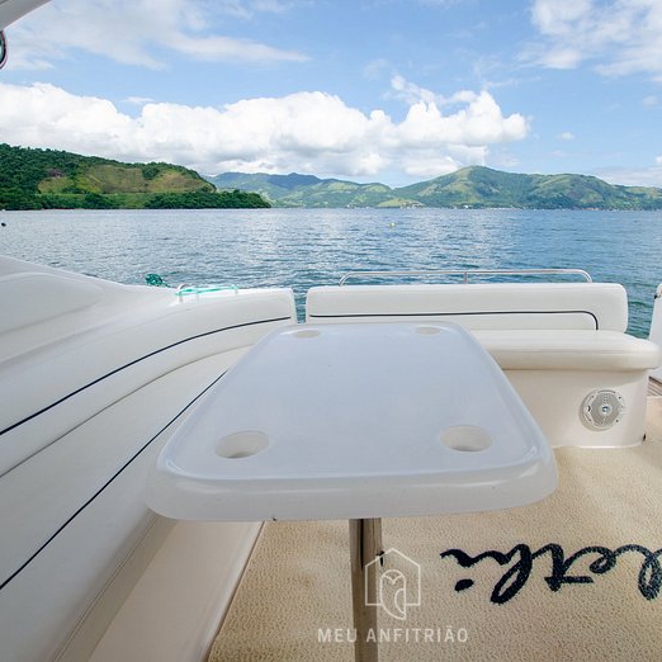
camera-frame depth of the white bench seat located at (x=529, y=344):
173 cm
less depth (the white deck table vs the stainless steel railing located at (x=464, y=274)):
the white deck table
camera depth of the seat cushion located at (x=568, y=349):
171 cm
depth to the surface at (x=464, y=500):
69 cm
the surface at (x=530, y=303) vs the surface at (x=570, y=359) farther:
the surface at (x=530, y=303)
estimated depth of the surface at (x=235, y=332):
189 cm
